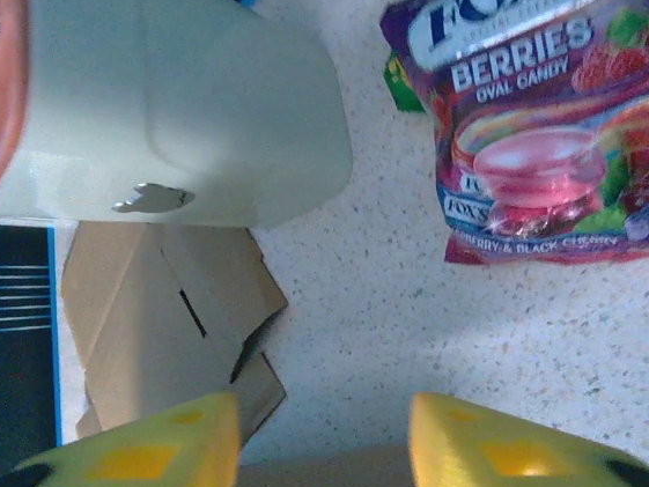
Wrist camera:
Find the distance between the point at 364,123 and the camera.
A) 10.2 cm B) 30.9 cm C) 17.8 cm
B
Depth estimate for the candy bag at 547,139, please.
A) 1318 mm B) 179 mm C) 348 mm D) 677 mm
B
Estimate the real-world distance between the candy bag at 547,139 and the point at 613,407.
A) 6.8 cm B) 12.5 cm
B
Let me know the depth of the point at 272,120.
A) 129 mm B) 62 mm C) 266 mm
C
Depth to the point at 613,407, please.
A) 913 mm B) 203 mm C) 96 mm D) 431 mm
B
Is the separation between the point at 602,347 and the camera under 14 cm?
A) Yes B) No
B
